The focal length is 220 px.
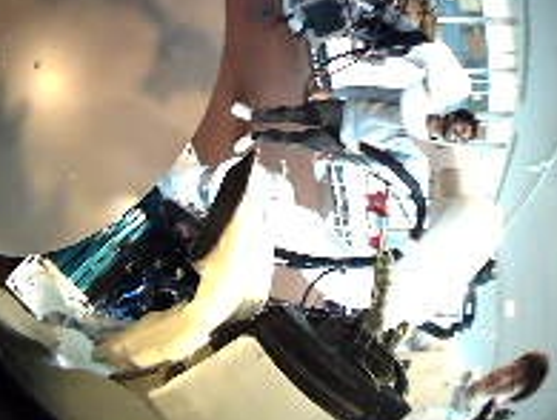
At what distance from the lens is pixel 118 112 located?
0.328 m

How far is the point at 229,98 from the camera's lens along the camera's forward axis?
146.1cm

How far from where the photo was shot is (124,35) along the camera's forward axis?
0.271 m

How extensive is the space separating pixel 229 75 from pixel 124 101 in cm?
132.5

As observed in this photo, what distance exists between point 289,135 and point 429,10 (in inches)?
55.66

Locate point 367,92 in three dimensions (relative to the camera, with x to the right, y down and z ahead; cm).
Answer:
(55.8, -70.3, 113.9)

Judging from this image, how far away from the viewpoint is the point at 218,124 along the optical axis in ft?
4.710

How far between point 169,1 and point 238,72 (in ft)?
4.287

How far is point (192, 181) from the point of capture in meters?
0.500

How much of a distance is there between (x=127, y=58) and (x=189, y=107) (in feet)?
0.598

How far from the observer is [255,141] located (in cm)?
181.5

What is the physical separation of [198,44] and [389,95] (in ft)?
3.639

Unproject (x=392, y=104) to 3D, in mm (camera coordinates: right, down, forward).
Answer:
(658, -564, 1021)

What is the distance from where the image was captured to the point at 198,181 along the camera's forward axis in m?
0.492

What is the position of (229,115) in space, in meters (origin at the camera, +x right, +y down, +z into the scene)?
(-0.382, -0.672, 1.507)

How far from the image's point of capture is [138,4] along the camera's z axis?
25.6 cm

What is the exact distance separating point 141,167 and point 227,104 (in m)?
1.260

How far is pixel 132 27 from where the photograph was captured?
0.901 ft
